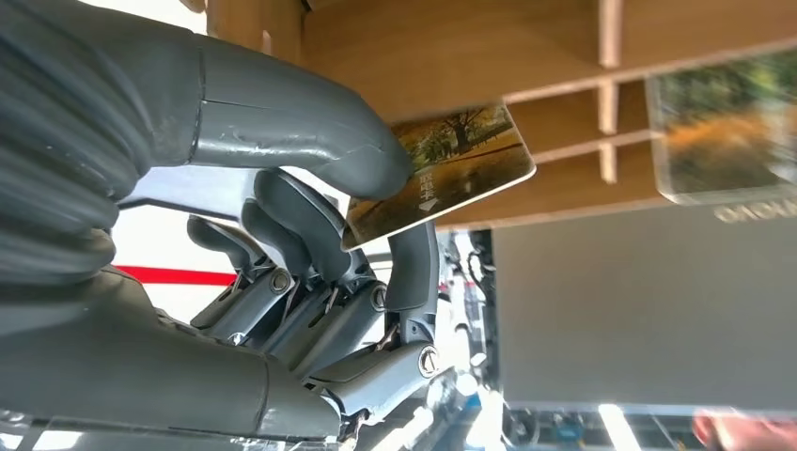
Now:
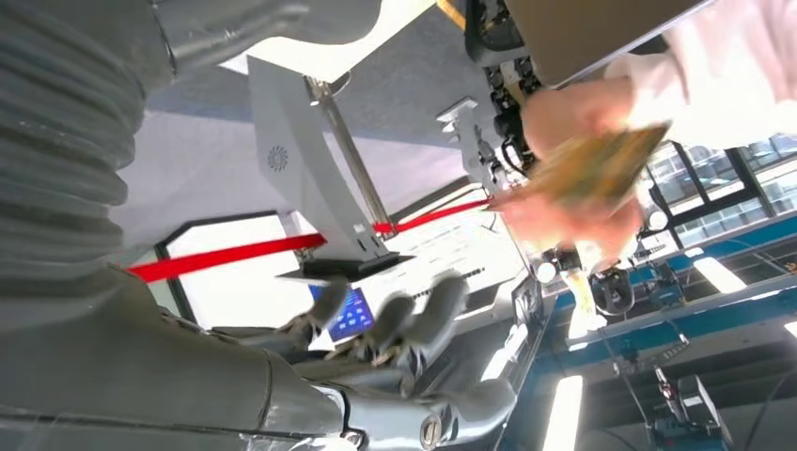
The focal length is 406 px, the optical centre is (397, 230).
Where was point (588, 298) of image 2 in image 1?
[497, 420]
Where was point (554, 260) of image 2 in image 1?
[478, 374]
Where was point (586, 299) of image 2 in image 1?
[494, 420]
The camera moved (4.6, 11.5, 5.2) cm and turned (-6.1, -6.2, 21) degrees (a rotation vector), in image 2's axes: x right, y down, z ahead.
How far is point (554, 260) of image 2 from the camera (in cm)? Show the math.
Match in image 1: (478, 374)
Lens distortion: small
Corrected for the turn = (478, 374) rotated by (6.1, 6.2, -21) degrees = (560, 286)
Parallax in y = 286 - 260 = 26 px
Pixels from centre = 286 - 230 = 56 px
Depth = (focal length * move down - pixels from centre * move ahead) / parallax = (406 * 11.5 - 56 * 5.2) / 26 = (4669 - 291.2) / 26 = 4377.8 / 26 = 168.4 cm
